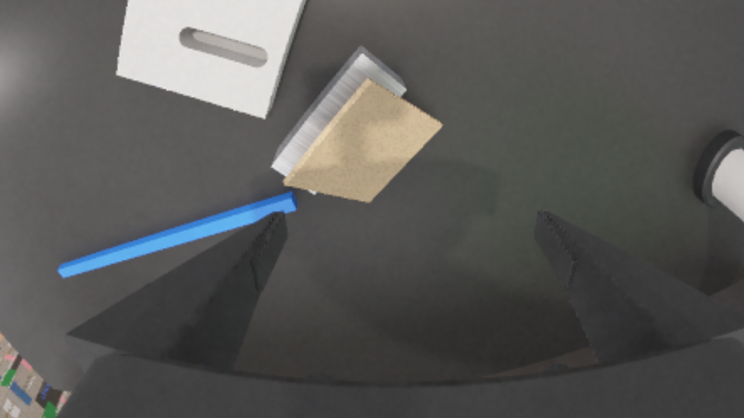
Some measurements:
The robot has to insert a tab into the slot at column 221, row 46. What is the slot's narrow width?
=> ~1.3 centimetres
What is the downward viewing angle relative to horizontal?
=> ~56 deg
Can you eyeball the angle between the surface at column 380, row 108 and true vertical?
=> ~56 deg
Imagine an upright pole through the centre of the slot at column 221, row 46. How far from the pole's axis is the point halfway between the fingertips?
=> ~10.9 centimetres
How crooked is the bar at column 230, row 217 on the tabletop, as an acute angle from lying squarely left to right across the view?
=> ~17 deg
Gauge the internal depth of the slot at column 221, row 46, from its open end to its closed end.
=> ~2.3 centimetres
